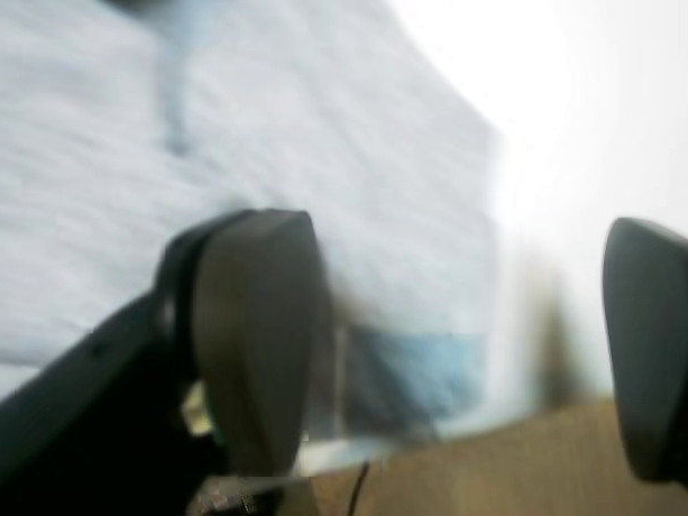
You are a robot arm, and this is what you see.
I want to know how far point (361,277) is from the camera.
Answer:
0.156 m
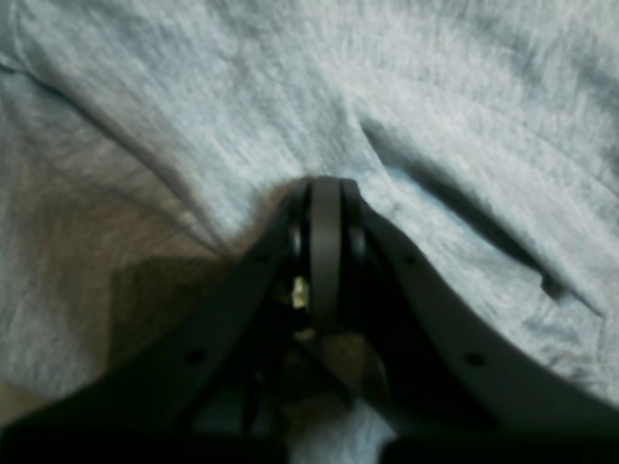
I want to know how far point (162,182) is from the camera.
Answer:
0.100 m
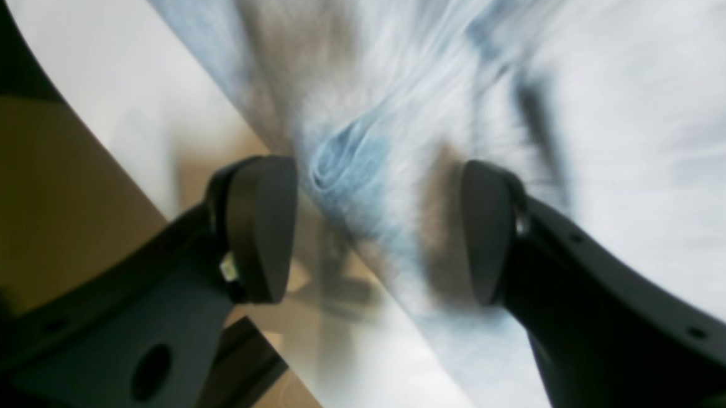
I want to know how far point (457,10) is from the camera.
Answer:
0.120 m
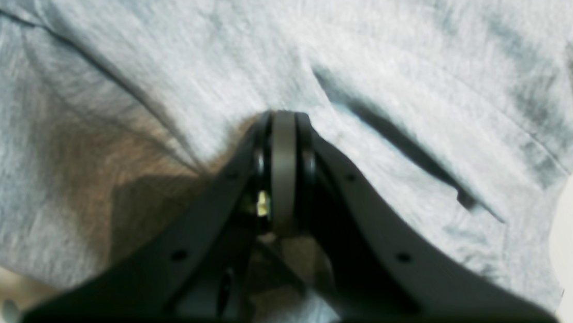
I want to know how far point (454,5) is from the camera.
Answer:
0.110 m
